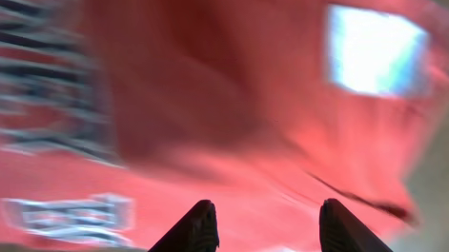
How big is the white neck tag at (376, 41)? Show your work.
Actual size ≈ 5.0 cm
Edges: (371, 95), (380, 11)
Size in the image = √((380 − 371)² + (95 − 11)²) = 84 px
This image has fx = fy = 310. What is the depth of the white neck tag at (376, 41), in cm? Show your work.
Distance = focal length × actual size ÷ size in the image = 310 × 5.0 ÷ 84 = 18.5 cm
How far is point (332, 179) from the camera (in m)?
0.19
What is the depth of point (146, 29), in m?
0.17
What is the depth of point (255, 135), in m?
0.18
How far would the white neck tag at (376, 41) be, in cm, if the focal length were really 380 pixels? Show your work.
Distance = focal length × actual size ÷ size in the image = 380 × 5.0 ÷ 84 = 22.6 cm
